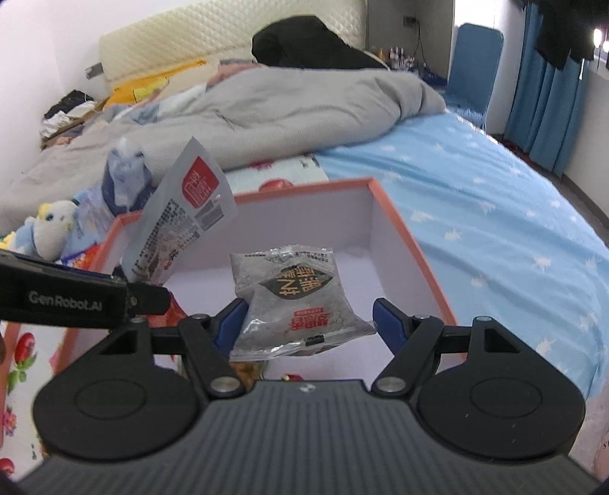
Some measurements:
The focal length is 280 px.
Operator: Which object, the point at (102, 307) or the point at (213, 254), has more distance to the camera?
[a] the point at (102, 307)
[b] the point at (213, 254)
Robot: b
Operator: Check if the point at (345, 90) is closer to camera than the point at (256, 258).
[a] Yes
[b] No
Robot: b
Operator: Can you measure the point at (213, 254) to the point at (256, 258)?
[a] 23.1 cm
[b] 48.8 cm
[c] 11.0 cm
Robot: a
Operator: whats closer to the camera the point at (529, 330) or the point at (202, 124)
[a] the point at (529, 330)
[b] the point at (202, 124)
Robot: a
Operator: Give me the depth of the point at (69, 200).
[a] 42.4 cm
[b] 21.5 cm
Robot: a
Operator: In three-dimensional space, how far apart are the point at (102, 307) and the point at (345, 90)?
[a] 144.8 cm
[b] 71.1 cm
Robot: b
